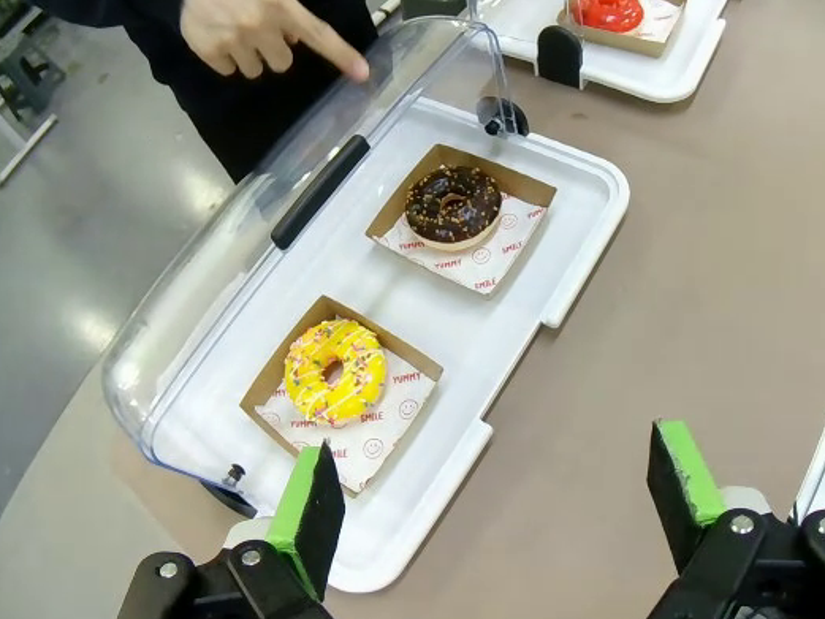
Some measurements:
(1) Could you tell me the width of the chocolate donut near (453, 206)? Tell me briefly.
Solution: Around 0.090 metres, I'd say.
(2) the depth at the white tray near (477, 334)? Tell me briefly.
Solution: Approximately 0.506 metres.
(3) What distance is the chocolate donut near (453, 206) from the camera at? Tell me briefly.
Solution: Depth: 0.540 metres.
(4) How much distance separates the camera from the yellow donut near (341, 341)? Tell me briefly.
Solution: About 0.486 metres from the camera.
